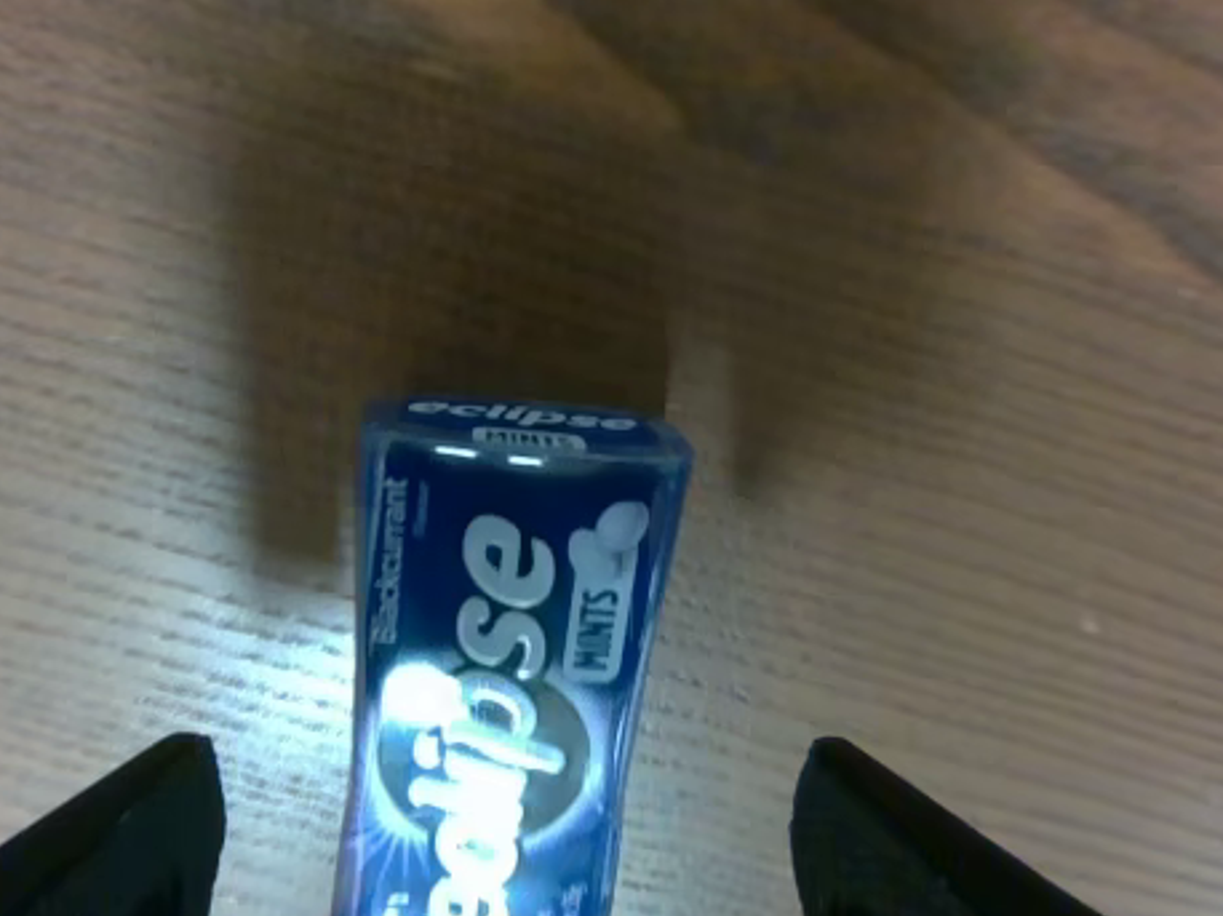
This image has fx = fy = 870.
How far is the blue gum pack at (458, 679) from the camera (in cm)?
10.8
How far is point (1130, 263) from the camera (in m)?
0.115
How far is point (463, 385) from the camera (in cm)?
12.0
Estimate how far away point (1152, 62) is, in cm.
10.8
